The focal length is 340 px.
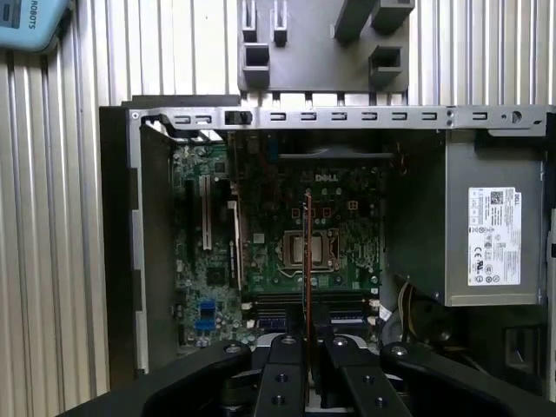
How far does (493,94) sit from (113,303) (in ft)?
1.537

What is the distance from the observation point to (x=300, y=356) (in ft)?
0.349

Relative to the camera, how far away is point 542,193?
0.267m

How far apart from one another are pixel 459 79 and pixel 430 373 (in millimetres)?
419

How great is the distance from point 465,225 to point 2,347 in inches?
21.40

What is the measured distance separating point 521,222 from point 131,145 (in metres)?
0.307

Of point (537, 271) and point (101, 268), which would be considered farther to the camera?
point (101, 268)

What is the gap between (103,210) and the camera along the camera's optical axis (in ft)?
0.820

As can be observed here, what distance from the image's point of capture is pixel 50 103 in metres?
0.408

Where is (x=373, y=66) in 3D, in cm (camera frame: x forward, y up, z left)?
(40.3, 17.2, -11.3)

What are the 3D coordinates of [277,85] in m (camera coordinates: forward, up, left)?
(0.410, 0.152, 0.001)

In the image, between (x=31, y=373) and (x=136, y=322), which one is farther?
(x=31, y=373)

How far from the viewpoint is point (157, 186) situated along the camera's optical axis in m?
0.364

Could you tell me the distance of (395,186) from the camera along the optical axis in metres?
0.382

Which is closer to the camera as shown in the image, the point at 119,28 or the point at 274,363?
the point at 274,363

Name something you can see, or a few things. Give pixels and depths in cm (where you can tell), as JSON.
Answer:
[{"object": "silver processor", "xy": [295, 250], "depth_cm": 40.6}, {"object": "ram", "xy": [308, 261]}, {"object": "grey power supply", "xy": [486, 226], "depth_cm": 26.9}]

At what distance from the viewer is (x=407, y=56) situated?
41.1 cm

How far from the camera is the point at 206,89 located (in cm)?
41.1
